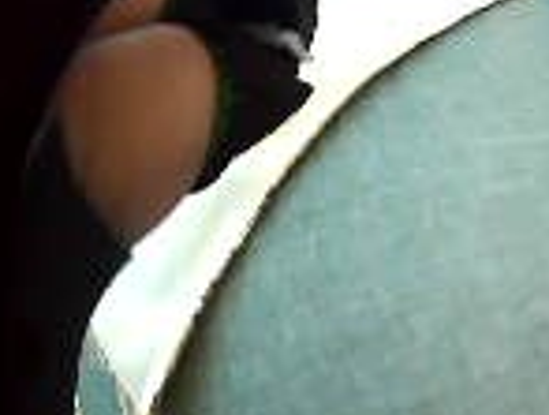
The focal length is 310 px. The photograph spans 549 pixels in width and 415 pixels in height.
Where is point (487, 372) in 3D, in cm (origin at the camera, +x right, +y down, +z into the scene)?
(6.8, 5.7, 7.6)

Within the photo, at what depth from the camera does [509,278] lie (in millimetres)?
87

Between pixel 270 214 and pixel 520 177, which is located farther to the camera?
pixel 270 214

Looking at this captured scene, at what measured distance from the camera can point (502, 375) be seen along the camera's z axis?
72mm

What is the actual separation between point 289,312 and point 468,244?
0.269 ft

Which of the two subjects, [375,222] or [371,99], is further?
[371,99]

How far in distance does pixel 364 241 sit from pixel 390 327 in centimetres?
4.0

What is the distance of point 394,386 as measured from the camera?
0.093 m

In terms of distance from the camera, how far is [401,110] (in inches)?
6.61

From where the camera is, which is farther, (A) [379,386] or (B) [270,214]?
(B) [270,214]

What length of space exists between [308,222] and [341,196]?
0.066 ft

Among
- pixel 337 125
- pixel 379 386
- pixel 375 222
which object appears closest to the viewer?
pixel 379 386

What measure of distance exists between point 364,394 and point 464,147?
0.404ft

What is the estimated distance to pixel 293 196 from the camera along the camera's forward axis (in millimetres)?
167

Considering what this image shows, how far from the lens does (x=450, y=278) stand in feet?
0.332

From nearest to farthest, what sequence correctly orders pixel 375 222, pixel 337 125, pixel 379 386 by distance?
1. pixel 379 386
2. pixel 375 222
3. pixel 337 125

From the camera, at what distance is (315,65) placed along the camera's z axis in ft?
0.748

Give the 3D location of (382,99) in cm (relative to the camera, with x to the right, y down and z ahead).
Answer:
(5.8, -6.8, 18.1)

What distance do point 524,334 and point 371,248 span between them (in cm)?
7.3

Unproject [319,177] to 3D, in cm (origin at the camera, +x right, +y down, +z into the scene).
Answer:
(2.3, -1.5, 16.5)

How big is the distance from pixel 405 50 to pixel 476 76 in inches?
2.23

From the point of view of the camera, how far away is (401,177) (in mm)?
139

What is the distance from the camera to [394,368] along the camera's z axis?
0.096 m
